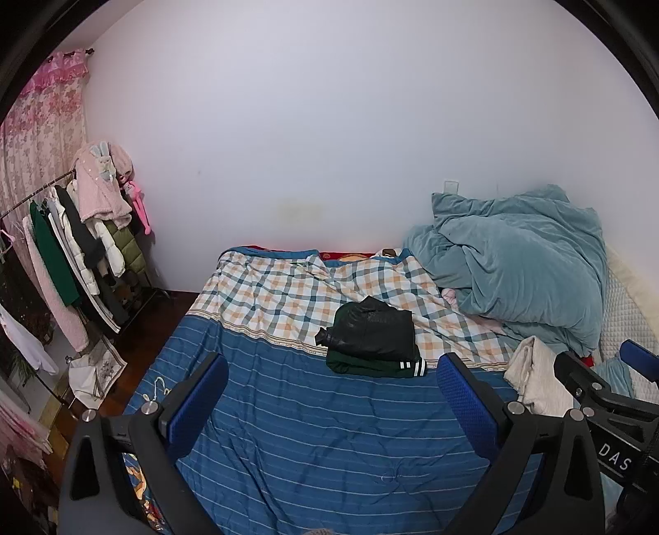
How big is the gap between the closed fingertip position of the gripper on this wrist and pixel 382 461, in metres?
0.638

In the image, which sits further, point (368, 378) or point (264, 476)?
point (368, 378)

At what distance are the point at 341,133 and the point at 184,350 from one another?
1.211 m

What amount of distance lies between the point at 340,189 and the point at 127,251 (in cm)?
143.7

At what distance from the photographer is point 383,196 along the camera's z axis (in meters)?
1.255

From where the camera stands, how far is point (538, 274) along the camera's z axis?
2.102ft

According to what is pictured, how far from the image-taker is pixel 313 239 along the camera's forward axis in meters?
1.476

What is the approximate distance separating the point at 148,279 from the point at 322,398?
2121 millimetres

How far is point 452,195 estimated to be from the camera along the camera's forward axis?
115.3 centimetres

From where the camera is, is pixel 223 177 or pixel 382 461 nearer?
pixel 382 461

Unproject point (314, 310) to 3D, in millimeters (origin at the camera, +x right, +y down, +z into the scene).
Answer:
(-64, 131, 1079)

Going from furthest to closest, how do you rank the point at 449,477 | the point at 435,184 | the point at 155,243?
the point at 155,243 > the point at 435,184 > the point at 449,477

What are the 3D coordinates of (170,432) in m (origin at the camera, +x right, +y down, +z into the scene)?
(-0.053, 0.051, 0.061)

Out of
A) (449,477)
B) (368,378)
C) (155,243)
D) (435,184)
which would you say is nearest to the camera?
(449,477)

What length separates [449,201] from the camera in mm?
1139

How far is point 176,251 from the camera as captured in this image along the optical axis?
170.3 cm

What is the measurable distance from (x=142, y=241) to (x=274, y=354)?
1708 millimetres

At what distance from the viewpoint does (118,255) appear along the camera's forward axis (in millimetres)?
1194

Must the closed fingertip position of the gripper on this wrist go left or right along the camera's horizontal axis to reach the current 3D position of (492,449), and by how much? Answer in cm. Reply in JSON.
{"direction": "right", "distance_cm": 5.7}

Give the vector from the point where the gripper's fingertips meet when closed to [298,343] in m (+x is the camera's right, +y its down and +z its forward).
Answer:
(-0.116, 0.206, 0.807)

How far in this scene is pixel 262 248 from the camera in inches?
60.43

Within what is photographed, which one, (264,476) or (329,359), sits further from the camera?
(329,359)

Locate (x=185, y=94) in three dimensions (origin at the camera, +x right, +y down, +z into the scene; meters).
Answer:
(-0.823, -1.061, 0.988)

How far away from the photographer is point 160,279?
194.6 cm

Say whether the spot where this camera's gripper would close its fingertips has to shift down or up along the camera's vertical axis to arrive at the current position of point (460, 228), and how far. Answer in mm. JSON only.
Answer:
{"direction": "up", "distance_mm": 261}

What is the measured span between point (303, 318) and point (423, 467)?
734 mm

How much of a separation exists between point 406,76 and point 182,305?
7.259ft
